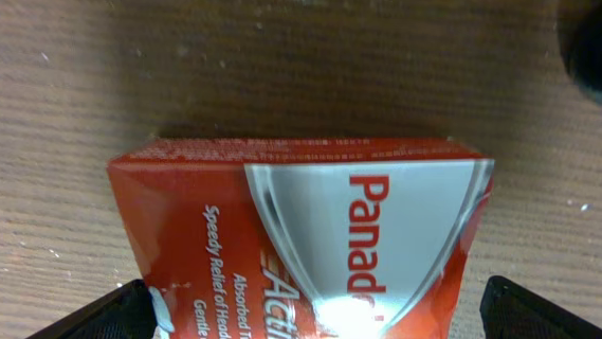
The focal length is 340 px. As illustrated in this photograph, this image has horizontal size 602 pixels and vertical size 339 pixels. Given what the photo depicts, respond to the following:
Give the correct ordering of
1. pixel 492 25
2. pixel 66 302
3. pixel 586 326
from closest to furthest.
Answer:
pixel 586 326, pixel 492 25, pixel 66 302

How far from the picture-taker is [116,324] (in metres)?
0.078

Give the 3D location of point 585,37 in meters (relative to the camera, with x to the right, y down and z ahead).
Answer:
(0.077, -0.035, 0.090)

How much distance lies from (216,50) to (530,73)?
0.088m

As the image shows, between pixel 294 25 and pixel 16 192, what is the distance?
0.345 feet

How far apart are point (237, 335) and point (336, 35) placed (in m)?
0.082

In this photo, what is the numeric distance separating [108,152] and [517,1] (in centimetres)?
12.5

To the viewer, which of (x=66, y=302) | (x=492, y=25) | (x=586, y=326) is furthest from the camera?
(x=66, y=302)

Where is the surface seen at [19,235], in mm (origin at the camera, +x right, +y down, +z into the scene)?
(-97, 23, 120)

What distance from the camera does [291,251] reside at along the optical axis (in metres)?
0.076

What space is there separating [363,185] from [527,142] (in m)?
0.062

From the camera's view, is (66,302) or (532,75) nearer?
(532,75)

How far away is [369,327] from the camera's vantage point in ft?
0.269

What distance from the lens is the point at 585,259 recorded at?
0.364 feet

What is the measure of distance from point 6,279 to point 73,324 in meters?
0.086

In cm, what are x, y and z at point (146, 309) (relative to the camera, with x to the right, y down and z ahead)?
(-4.0, 3.7, 9.0)

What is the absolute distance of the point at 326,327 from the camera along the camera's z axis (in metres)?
0.082

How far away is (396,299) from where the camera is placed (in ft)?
0.259

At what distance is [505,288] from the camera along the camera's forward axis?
8.3 centimetres

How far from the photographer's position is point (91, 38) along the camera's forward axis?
98 mm

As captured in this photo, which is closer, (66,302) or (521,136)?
(521,136)

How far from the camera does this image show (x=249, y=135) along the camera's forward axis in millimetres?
104

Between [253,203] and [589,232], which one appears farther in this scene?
[589,232]
